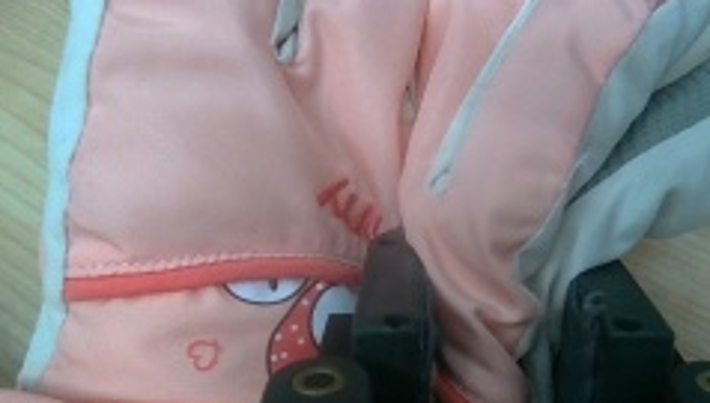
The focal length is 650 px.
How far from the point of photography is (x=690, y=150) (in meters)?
0.071

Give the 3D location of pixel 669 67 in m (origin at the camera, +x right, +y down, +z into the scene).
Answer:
(0.036, -0.015, 0.072)

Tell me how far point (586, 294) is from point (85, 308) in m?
0.062

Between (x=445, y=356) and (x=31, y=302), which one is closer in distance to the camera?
(x=445, y=356)

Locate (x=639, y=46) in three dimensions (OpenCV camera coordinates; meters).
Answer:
(0.031, -0.017, 0.069)

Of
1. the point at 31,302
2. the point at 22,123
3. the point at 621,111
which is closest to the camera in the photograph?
the point at 621,111

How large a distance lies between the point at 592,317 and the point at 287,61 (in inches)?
1.97

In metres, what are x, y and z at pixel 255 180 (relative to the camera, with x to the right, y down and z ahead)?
(-0.012, -0.002, 0.082)

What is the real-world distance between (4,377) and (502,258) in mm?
150

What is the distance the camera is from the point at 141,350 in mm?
81

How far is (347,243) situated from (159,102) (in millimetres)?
29

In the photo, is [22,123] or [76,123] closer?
[76,123]

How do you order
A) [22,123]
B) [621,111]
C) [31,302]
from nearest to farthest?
[621,111]
[31,302]
[22,123]

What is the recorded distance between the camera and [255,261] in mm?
82

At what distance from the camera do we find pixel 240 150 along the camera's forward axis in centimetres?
8.1

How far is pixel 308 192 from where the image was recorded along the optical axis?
3.31 inches

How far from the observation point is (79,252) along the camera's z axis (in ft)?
0.266

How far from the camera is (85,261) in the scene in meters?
0.081

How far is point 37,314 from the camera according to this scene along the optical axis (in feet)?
0.590

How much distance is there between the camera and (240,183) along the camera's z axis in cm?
8.1

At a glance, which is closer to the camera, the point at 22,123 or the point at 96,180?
the point at 96,180

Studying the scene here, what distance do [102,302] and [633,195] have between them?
66mm
